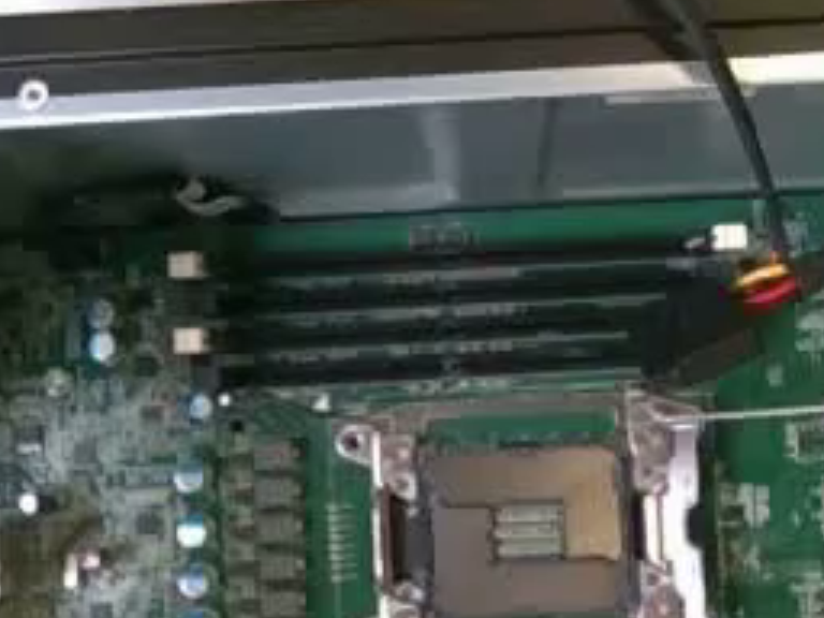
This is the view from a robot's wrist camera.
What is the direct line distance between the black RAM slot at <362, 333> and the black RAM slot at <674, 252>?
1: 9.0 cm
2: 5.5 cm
1
